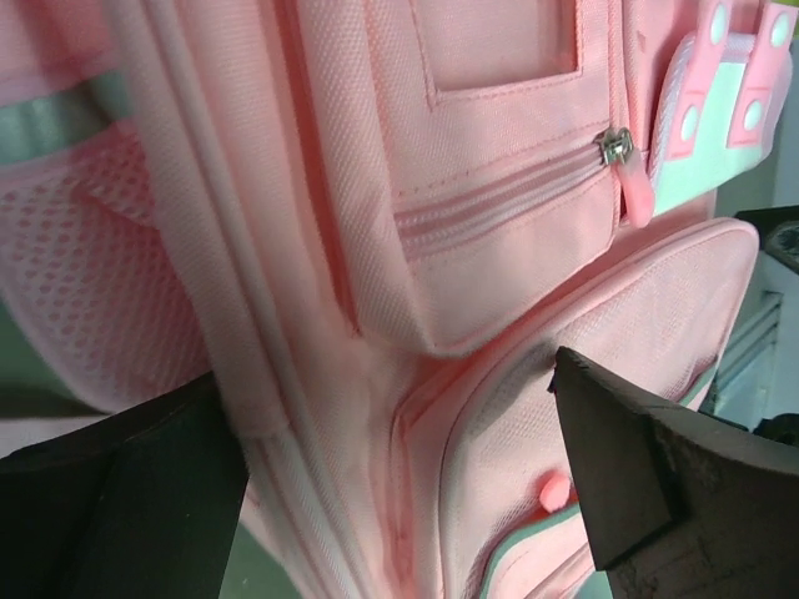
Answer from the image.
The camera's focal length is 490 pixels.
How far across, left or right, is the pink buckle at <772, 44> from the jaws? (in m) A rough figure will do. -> Right: 0.15 m
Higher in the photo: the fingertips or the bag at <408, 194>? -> The bag at <408, 194>
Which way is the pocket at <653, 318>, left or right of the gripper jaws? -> Right
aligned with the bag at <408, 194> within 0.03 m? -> No
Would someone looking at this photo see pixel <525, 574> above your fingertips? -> No
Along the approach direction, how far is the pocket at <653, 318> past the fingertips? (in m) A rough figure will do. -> 0.04 m
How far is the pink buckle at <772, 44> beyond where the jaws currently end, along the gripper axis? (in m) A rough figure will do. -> 0.13 m
